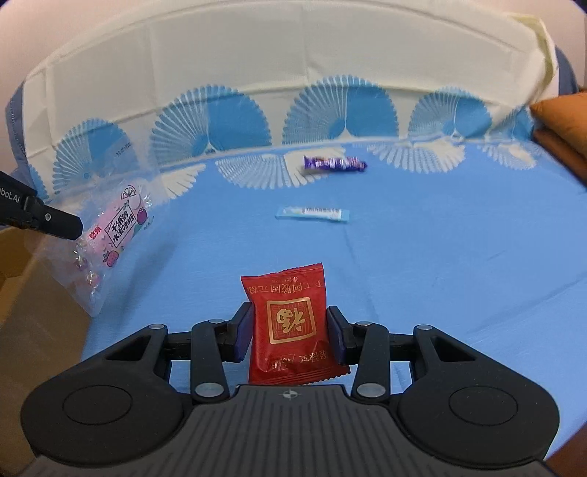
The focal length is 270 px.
### Where along the depth axis is point (73,135), counting from the camera?
0.431 metres

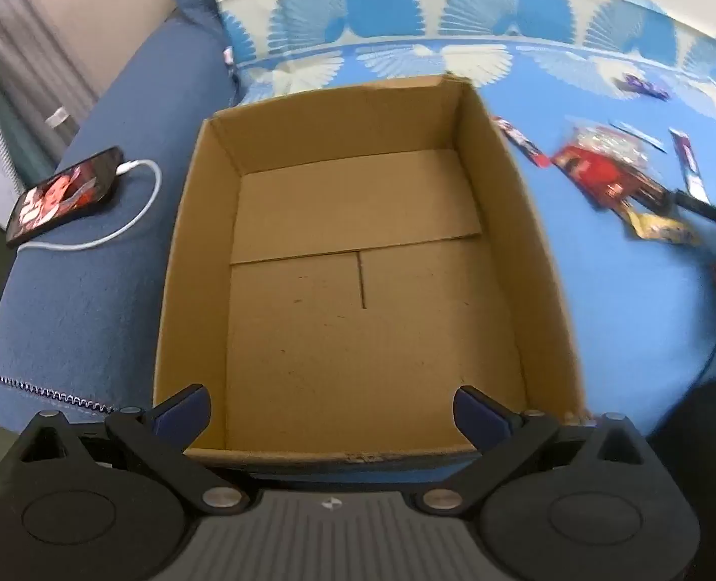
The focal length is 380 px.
### Where along the depth axis is point (278,293), counting from the camera?
0.373 metres

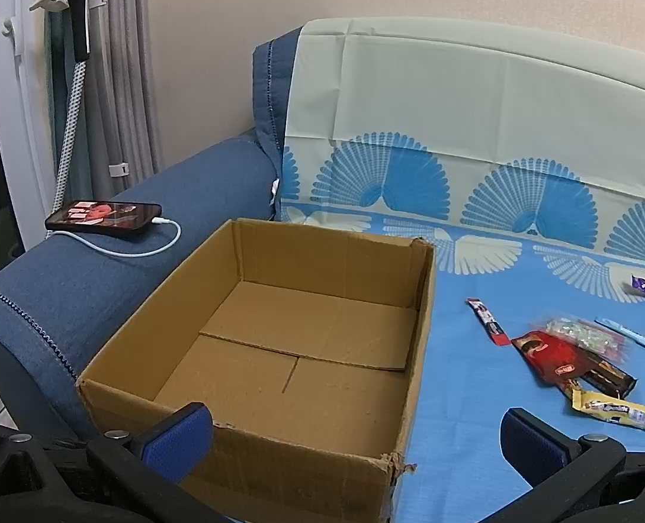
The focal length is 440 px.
### Where along the depth axis is point (73,155), counting from the camera?
0.895 metres

